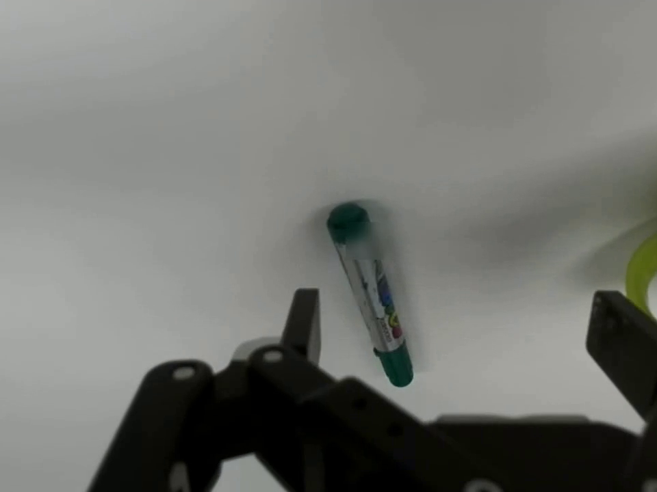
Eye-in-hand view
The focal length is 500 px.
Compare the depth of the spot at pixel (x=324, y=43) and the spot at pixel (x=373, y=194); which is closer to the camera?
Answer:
The spot at pixel (x=324, y=43)
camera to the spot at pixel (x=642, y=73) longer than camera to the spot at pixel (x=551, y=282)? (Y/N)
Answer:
N
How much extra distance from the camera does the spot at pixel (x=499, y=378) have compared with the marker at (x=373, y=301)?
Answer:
Around 4.8 cm
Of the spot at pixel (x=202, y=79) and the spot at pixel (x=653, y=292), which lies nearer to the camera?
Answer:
The spot at pixel (x=202, y=79)
